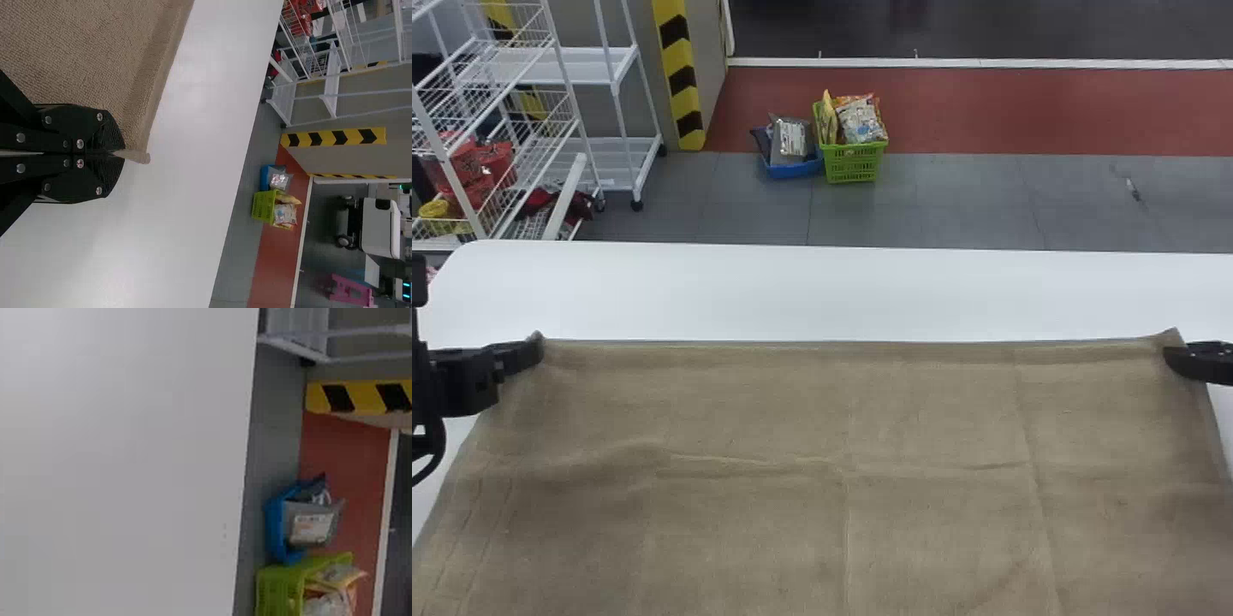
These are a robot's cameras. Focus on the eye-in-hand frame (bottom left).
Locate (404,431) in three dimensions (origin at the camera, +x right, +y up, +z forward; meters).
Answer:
(0.902, 0.135, 2.800)

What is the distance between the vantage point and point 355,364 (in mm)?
2001

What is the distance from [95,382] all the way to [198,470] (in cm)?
9.1

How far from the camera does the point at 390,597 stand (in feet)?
9.720

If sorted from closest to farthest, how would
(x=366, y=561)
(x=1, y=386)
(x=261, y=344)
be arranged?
(x=1, y=386) → (x=261, y=344) → (x=366, y=561)

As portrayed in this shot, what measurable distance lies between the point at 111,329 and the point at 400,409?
179.0cm

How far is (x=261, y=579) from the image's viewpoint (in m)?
1.910

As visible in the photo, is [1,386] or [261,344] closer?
[1,386]

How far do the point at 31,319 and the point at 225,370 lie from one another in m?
0.138

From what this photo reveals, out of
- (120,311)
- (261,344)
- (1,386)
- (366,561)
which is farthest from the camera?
(366,561)

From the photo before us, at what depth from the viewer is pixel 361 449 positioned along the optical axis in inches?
100.65

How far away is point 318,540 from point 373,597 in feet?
3.198

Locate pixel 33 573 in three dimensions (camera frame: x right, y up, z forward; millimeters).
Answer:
(-77, -50, 254)

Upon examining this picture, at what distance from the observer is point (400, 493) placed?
2958mm

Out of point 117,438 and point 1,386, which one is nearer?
point 1,386

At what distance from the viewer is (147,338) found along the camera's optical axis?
303 mm

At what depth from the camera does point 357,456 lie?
8.269ft

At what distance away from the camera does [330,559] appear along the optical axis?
6.359 feet

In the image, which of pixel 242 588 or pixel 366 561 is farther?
pixel 366 561

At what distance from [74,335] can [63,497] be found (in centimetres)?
7.3

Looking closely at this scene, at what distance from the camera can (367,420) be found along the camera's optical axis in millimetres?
2402

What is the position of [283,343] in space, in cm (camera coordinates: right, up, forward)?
(22.8, 35.2, 181.6)

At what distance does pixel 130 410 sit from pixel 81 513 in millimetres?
59
